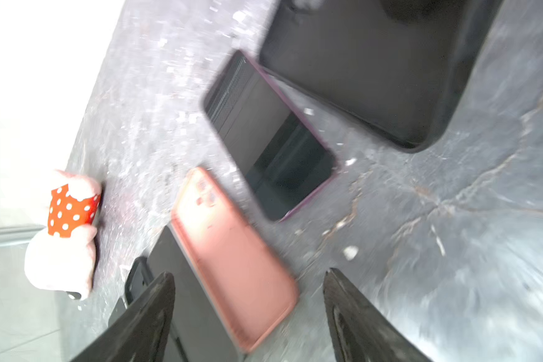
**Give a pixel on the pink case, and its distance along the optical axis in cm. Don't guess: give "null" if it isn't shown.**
<235, 260>, 18.9 centimetres

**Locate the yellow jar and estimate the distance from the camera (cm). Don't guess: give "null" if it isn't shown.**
null

